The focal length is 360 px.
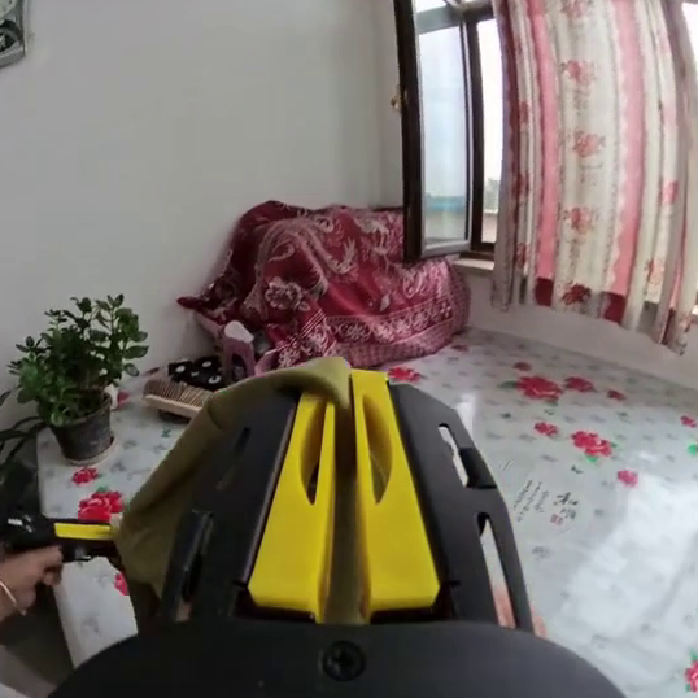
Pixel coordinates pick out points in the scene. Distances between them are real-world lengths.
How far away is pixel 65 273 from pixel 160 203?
0.495 metres

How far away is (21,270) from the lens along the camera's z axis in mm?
1059

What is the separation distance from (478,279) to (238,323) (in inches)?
51.00

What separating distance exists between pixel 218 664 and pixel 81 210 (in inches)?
64.83

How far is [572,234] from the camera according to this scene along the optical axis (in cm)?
145.3

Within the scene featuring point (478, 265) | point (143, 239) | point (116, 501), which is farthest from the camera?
point (478, 265)

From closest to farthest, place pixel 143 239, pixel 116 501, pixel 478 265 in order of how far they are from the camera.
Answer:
1. pixel 116 501
2. pixel 143 239
3. pixel 478 265

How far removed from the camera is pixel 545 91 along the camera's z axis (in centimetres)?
131.0

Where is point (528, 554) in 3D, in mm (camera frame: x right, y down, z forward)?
(478, 520, 790)

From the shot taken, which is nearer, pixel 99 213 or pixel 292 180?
pixel 99 213

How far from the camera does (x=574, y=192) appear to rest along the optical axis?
54.72 inches

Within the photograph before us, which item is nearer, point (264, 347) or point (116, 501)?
point (116, 501)

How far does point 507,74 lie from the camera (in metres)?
1.334

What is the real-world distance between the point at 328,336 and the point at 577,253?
120.8 cm

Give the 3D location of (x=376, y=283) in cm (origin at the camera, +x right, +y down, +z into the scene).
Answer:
(13.1, -30.3, 167.9)

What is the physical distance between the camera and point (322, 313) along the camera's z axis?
1.531 metres

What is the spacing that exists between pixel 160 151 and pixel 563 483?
1.960 m

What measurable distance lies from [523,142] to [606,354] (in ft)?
3.694

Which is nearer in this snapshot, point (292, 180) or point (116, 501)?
point (116, 501)

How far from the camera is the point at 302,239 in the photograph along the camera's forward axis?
1490 mm

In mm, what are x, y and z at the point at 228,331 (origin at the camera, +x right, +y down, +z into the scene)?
(-507, -78, 1488)

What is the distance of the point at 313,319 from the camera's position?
4.929 feet

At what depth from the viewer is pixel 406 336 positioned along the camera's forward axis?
69.06 inches
